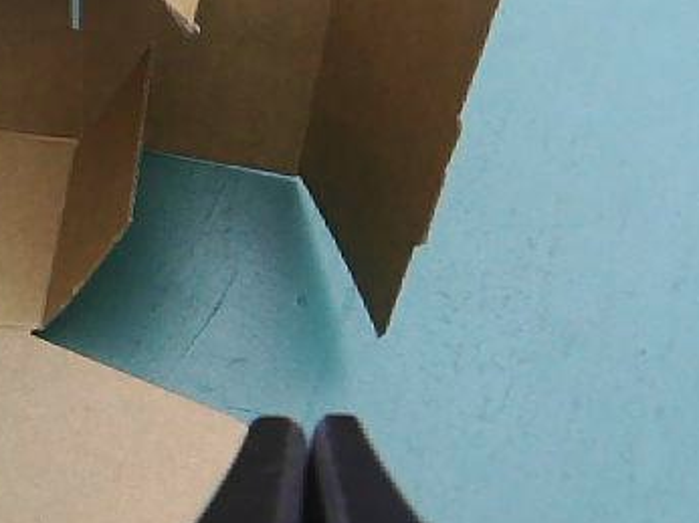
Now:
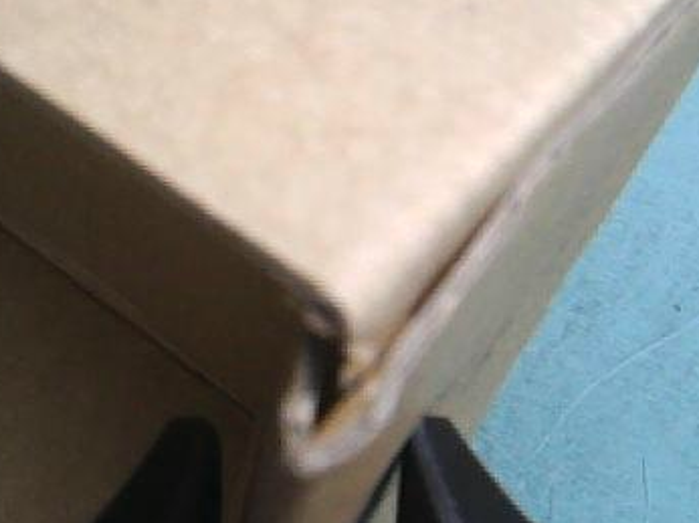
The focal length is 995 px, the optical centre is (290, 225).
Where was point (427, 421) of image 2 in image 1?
on the gripper
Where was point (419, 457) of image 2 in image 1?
on the gripper
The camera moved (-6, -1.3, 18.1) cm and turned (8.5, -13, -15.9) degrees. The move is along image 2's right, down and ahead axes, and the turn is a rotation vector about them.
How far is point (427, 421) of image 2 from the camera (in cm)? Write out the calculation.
Same point in image 1: it moves with the camera, so can't triangulate
Depth ≈ 11.6 cm
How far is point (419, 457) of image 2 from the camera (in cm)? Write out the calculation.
Same point in image 1: it moves with the camera, so can't triangulate
Depth ≈ 10.6 cm
